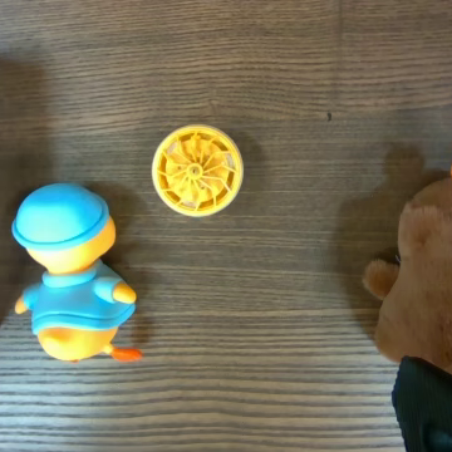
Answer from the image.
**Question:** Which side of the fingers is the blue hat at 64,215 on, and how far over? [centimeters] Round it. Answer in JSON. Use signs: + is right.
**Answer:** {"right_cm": -7}

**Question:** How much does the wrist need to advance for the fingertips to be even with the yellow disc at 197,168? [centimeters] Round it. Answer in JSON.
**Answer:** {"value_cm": 15}

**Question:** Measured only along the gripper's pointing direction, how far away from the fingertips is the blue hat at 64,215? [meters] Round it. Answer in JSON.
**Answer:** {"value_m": 0.13}

